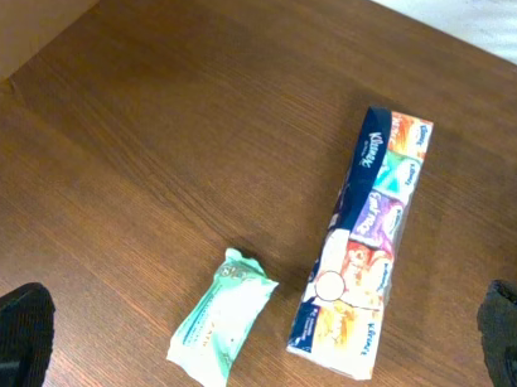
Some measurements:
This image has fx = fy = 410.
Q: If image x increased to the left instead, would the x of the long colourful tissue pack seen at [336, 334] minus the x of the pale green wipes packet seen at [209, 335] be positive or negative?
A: Negative
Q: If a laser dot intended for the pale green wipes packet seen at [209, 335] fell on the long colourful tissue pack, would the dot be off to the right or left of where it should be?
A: Right
